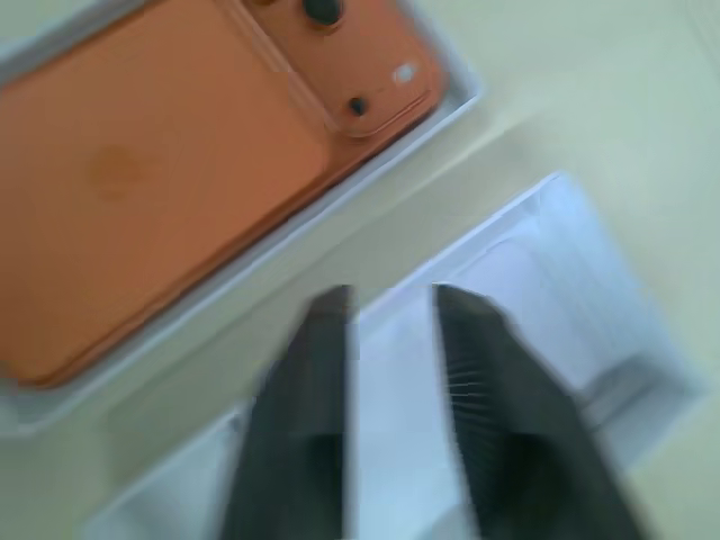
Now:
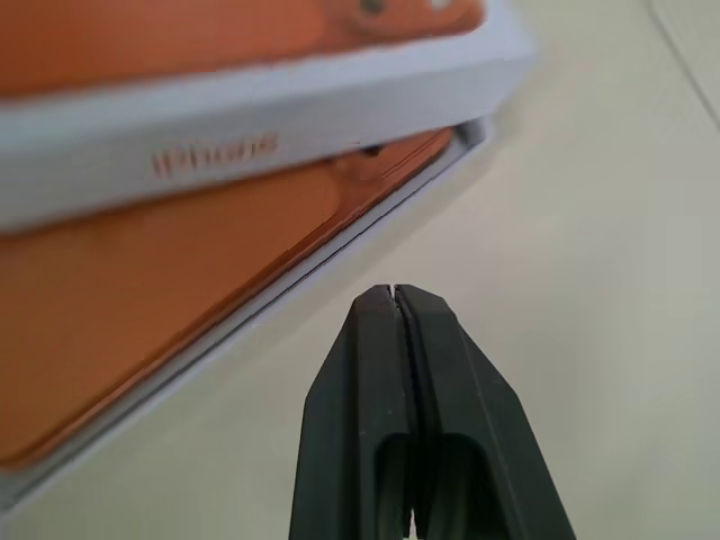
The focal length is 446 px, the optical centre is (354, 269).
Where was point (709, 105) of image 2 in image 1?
out of view
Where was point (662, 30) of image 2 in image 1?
out of view
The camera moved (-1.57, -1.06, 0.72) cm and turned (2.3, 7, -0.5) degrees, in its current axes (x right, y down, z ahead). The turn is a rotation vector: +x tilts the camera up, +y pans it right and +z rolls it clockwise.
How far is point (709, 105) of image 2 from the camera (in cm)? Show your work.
Match in image 1: out of view, so can't triangulate
Estimated depth ≈ 21.7 cm
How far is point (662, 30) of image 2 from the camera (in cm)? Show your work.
Match in image 1: out of view, so can't triangulate
Estimated depth ≈ 21.4 cm
